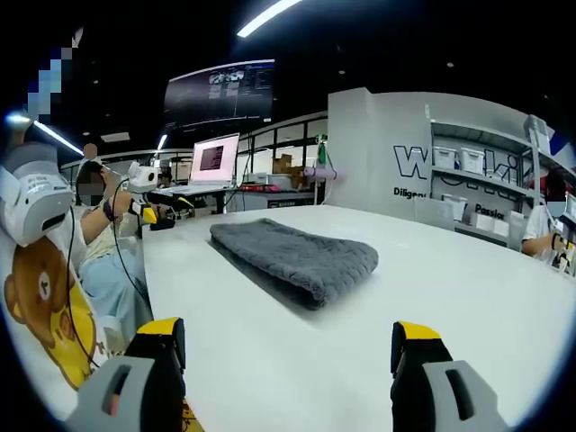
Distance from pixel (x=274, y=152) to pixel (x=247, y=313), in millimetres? roughly 4730 mm
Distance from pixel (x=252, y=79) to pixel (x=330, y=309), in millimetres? roughly 894 mm
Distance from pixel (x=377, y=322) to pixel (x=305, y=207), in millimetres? roughly 999 mm
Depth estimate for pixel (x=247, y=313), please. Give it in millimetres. roughly 209 mm
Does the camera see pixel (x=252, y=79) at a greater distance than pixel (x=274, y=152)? no
